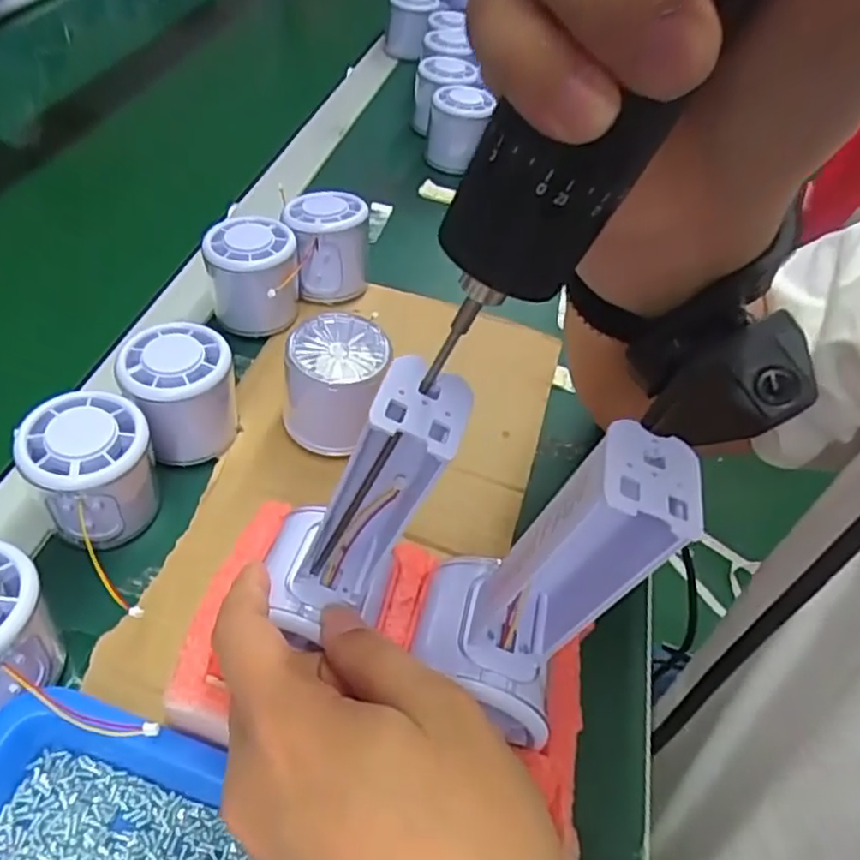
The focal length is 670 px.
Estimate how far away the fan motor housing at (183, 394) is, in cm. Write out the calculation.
Edge pixels: (175, 322), (175, 467)
True size: about 7.7 cm
Size in pixels = 467 - 322 = 145 px
Depth = focal length * true size / size in pixels = 670 * 7.7 / 145 = 35.6 cm
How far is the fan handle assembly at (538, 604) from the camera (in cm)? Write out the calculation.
Edge pixels: (674, 437), (476, 701)
True size: about 10.6 cm
Size in pixels = sqrt((674 - 476)^2 + (701 - 437)^2) = 330 px
Depth = focal length * true size / size in pixels = 670 * 10.6 / 330 = 21.5 cm
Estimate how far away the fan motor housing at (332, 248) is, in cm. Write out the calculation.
Edge pixels: (325, 190), (325, 304)
True size: about 7.9 cm
Size in pixels = 304 - 190 = 114 px
Depth = focal length * true size / size in pixels = 670 * 7.9 / 114 = 46.4 cm
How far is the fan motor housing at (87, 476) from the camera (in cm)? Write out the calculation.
Edge pixels: (99, 390), (99, 550)
True size: about 7.6 cm
Size in pixels = 550 - 390 = 160 px
Depth = focal length * true size / size in pixels = 670 * 7.6 / 160 = 31.8 cm
